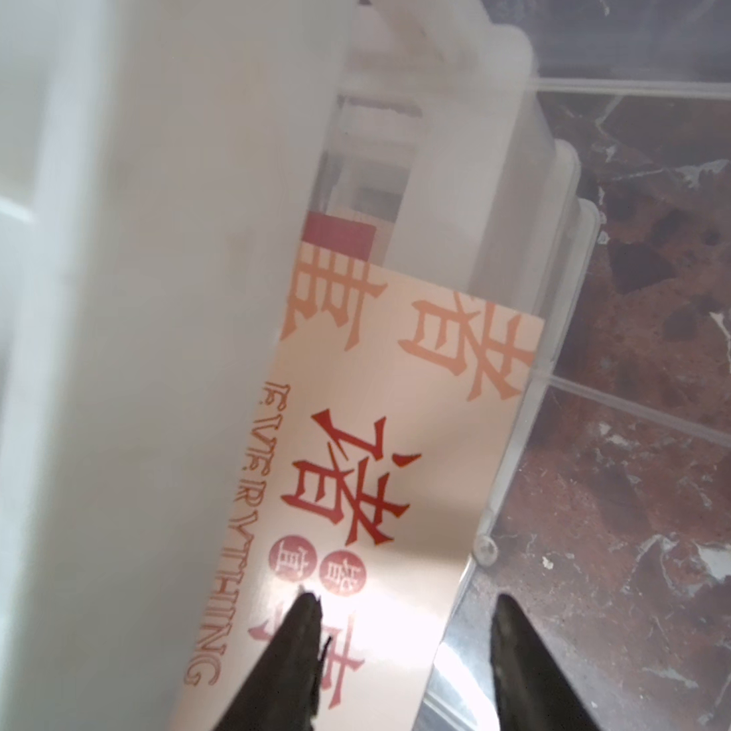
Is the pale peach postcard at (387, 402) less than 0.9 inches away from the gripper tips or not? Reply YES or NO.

NO.

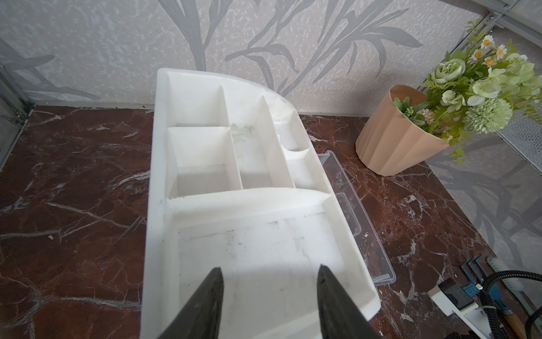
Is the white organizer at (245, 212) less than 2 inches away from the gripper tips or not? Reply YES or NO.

NO.

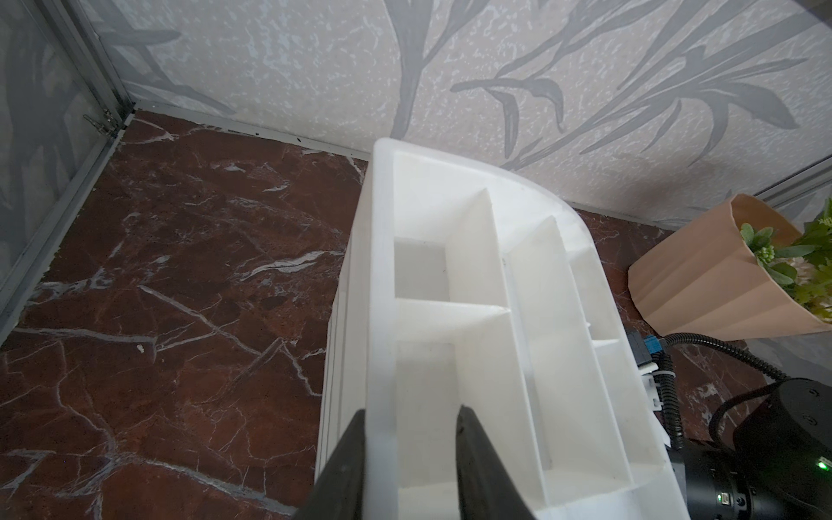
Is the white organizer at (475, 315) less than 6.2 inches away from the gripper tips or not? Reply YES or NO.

YES.

